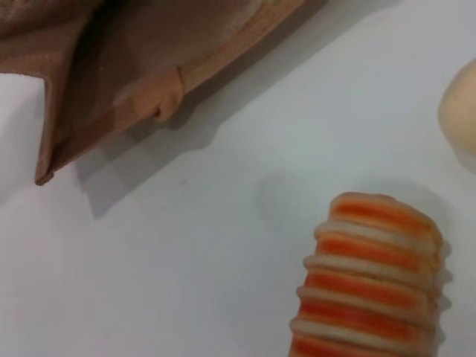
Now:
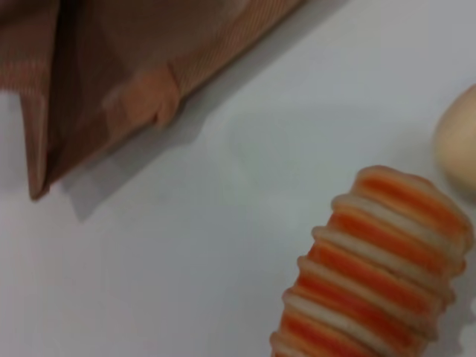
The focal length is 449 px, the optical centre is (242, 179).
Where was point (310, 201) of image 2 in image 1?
[316, 181]
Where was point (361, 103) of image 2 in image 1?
[366, 90]
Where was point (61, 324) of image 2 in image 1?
[74, 306]
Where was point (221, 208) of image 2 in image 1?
[231, 192]
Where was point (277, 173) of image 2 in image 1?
[285, 157]
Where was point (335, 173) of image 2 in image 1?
[341, 154]
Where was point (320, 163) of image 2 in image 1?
[327, 146]
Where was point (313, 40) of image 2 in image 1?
[322, 38]
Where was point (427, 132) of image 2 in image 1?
[429, 112]
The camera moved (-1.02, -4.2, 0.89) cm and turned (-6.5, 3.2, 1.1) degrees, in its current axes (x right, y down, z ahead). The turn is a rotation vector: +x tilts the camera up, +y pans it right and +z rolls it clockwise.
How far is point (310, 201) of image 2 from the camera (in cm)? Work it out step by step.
Match in image 1: (316, 181)
Lens distortion: small
Without the rotation = (316, 181) rotated by (6.5, -3.2, -1.1) degrees = (290, 129)
Disparity in y = 129 − 201 = -72 px
Pixels from centre = 129 − 179 = -50 px
Depth = (focal length × move down − pixels from centre × move ahead) / disparity = (449 × (-4.2) − (-50) × 0.89) / (-72) = (-1885.8 − (-44.5)) / (-72) = -1841.3 / (-72) = 25.6 cm
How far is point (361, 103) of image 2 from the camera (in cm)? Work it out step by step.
Match in image 1: (366, 90)
Lens distortion: small
Without the rotation = (366, 90) rotated by (6.5, -3.2, -1.1) degrees = (340, 35)
Disparity in y = 35 − 103 = -68 px
Pixels from centre = 35 − 179 = -144 px
Depth = (focal length × move down − pixels from centre × move ahead) / disparity = (449 × (-4.2) − (-144) × 0.89) / (-68) = (-1885.8 − (-128.16)) / (-68) = -1757.64 / (-68) = 25.8 cm
